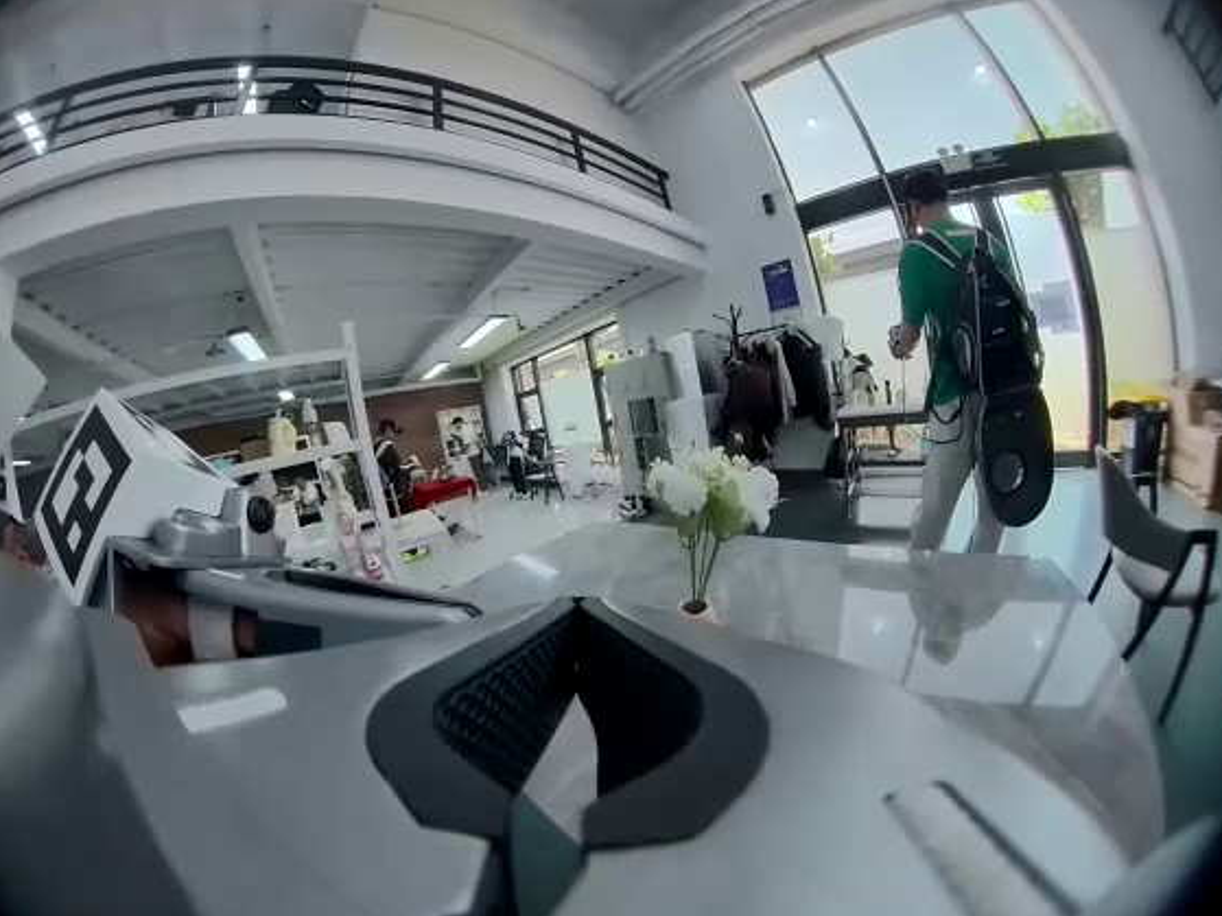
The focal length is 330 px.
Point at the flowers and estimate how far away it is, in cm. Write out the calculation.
Position in the image: (711, 490)
Endpoints: (678, 536), (774, 506)
Span in pixels = sqrt((774 - 678)^2 + (536 - 506)^2) = 101 px
Actual span ≈ 10.5 cm
Distance = focal length * actual span / span in pixels = 330 * 10.5 / 101 = 34.3 cm
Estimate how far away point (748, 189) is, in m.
2.733
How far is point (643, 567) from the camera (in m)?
0.701
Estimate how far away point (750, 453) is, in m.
2.582
